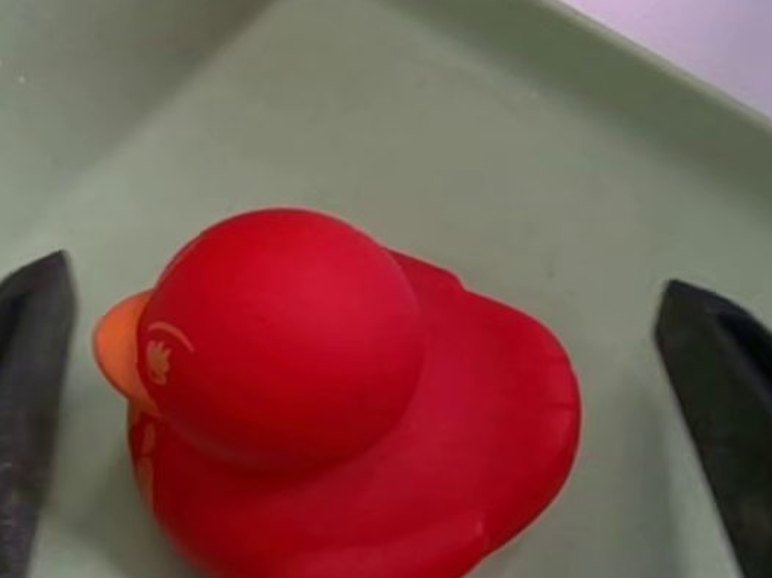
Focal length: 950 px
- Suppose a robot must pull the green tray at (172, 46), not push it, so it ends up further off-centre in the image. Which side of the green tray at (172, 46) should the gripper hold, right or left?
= left
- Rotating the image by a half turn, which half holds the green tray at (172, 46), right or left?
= right
